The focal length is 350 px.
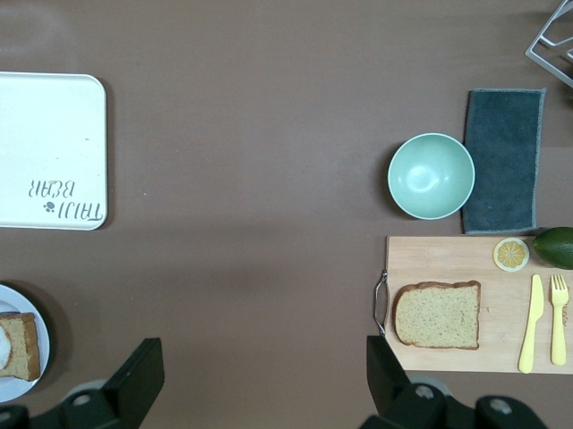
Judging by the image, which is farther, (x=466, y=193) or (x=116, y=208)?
(x=116, y=208)

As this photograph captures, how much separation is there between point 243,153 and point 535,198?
502 mm

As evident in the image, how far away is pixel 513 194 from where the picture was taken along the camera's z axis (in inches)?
22.83

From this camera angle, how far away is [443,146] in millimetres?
549

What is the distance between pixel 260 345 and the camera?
0.62m

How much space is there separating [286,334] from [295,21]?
0.54 meters

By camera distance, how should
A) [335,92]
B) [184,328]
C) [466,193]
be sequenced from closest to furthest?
[466,193] → [335,92] → [184,328]

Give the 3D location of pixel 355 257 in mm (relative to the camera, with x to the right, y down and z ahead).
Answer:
(117, 73, 602)

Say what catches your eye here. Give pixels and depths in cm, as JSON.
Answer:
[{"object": "plate", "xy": [12, 297], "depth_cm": 59.5}]

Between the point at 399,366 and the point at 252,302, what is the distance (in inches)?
20.24

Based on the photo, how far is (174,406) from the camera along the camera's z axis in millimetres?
637

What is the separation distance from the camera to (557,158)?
1.886 feet

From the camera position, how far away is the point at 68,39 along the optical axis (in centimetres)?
58.8

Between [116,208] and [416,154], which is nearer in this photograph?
[416,154]

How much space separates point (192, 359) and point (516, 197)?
0.63m

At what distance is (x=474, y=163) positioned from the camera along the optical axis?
1.892ft

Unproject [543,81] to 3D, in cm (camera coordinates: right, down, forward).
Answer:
(41.9, -22.2, 56.5)

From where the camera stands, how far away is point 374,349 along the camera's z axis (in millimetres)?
136
